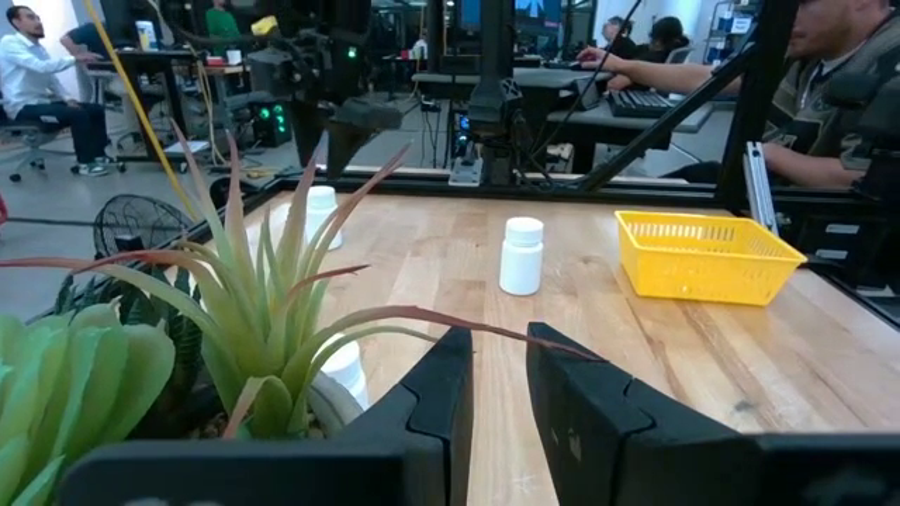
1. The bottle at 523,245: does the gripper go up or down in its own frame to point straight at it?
down
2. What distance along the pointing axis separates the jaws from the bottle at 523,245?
321 millimeters
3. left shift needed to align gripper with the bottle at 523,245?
no
